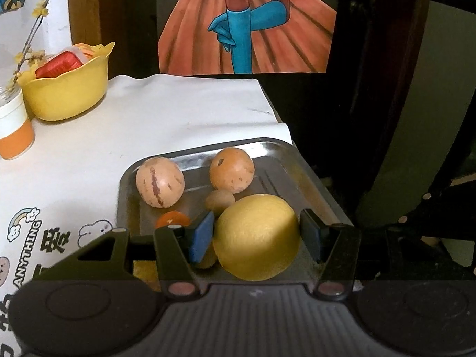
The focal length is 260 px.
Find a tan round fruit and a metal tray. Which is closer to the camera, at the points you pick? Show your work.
Tan round fruit: at (257, 235), depth ≈ 14.0 cm
Metal tray: at (281, 172), depth ≈ 29.1 cm
Comparison: 14.0 < 29.1
Closer: tan round fruit
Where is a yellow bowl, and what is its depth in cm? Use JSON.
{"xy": [60, 98], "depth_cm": 31.7}
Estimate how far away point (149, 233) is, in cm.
21.4
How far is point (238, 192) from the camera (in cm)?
24.9
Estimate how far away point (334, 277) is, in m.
0.064
